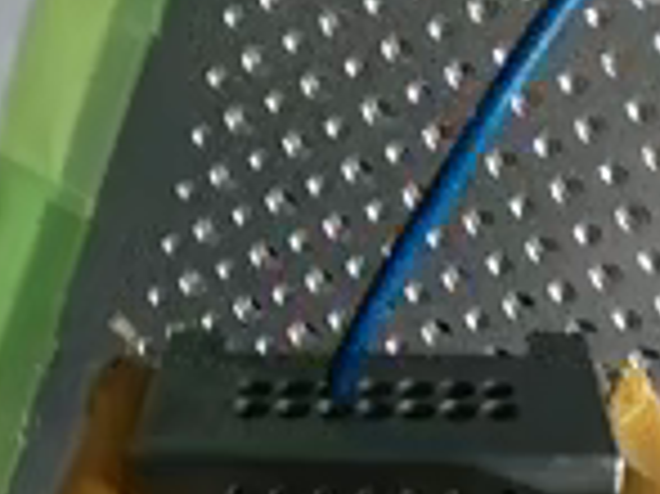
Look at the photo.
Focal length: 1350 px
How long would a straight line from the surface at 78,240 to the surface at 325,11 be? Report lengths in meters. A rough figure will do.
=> About 0.12 m, straight-line.
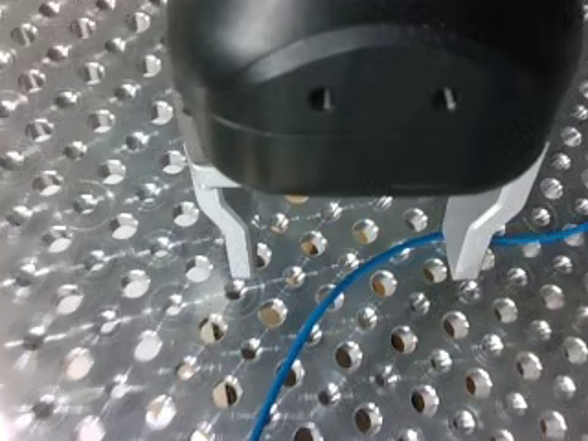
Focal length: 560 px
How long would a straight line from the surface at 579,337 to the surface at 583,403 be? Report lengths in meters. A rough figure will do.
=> About 0.02 m, straight-line.
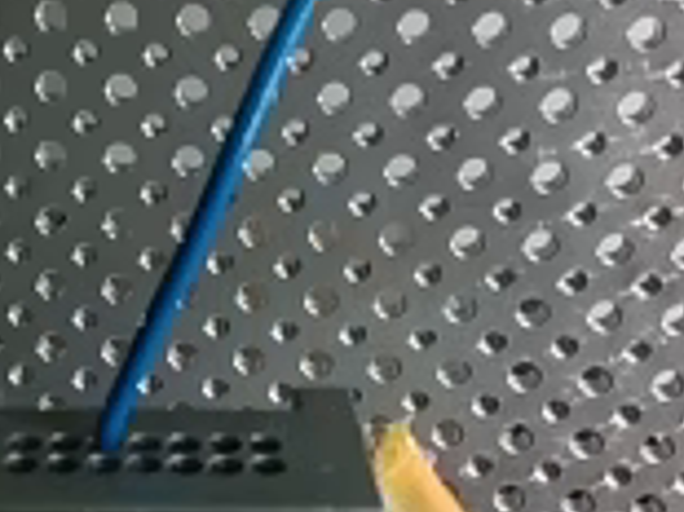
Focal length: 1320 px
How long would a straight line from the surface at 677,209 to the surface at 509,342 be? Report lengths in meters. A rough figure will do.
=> About 0.06 m, straight-line.
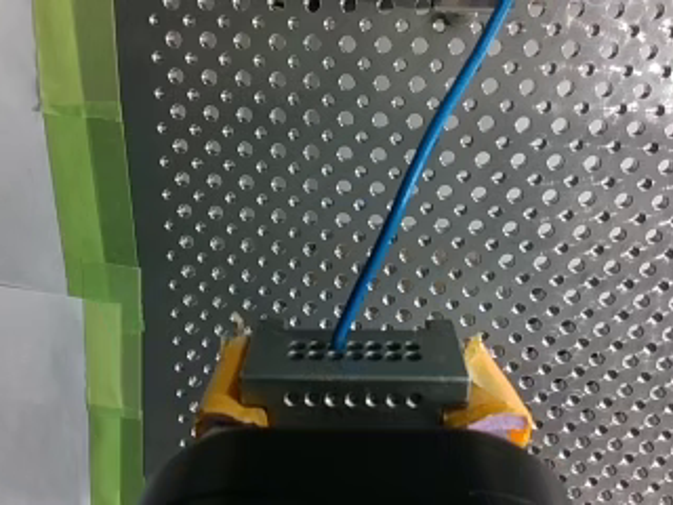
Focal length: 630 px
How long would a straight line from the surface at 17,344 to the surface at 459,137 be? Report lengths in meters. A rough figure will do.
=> About 0.33 m, straight-line.
